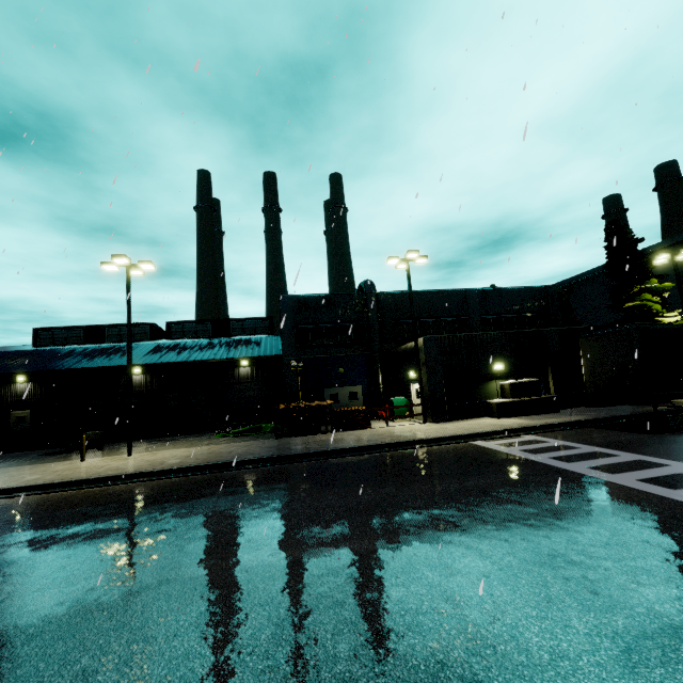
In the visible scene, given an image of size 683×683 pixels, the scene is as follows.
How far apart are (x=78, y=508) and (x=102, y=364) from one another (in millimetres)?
19615

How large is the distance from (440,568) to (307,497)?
14.9ft

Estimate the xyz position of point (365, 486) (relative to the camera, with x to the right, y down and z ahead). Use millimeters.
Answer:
(671, 4039, 9539)

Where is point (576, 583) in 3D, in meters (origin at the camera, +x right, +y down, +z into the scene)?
(3.10, 3.18, 4.50)

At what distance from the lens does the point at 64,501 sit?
10.6m

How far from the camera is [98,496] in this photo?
35.4 ft

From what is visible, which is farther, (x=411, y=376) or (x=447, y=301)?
(x=447, y=301)

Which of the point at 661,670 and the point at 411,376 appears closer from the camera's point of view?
the point at 661,670

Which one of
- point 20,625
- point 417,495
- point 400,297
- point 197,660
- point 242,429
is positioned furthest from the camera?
point 400,297

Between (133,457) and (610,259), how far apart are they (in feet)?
118

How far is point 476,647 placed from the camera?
358cm

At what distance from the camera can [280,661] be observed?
362 centimetres

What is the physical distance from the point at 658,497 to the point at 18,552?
13223 mm

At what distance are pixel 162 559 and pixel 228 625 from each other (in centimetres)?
268

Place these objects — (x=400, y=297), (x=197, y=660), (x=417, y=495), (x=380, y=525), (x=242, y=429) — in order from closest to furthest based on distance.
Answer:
(x=197, y=660) < (x=380, y=525) < (x=417, y=495) < (x=242, y=429) < (x=400, y=297)

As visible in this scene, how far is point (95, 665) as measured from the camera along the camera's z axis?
3.78 meters

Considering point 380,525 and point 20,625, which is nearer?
point 20,625

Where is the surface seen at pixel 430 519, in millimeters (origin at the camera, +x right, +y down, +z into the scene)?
(1809, 3608, 6934)

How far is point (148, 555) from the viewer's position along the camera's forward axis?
6375mm

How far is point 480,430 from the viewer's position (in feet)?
51.2

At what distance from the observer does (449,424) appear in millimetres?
18547

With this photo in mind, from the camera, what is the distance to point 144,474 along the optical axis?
12.7 m

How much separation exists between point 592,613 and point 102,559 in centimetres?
778
